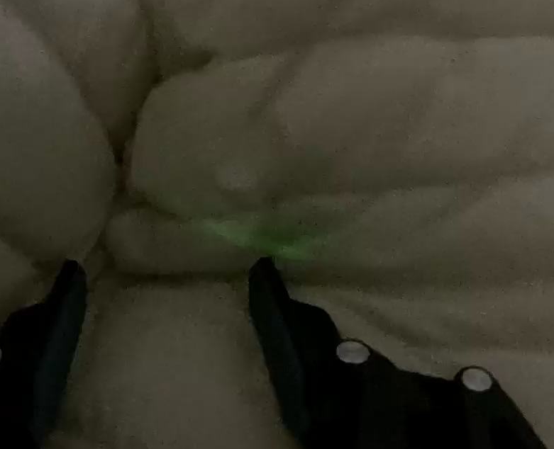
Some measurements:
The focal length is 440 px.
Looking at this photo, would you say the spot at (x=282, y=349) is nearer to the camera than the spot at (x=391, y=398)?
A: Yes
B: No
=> B: No
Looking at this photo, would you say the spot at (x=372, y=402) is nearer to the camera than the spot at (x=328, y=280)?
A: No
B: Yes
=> B: Yes
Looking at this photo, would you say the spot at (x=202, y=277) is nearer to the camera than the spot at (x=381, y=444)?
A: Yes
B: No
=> B: No
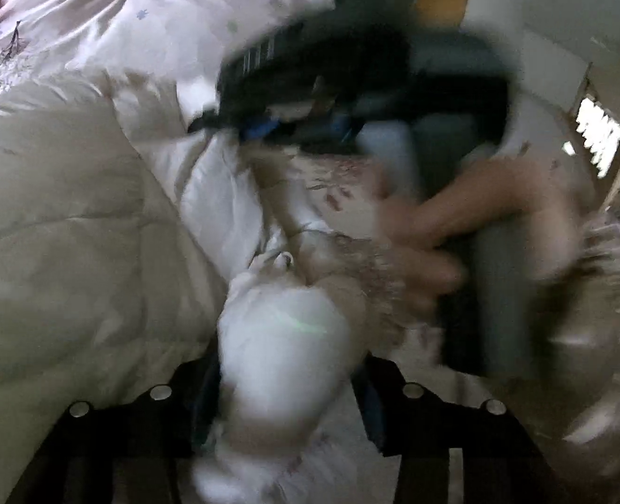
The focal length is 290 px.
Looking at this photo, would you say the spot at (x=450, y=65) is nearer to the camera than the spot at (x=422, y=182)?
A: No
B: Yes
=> B: Yes
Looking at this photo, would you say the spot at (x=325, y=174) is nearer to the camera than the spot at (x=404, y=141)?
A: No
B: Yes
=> A: No
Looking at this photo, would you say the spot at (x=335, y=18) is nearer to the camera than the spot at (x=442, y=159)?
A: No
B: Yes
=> B: Yes
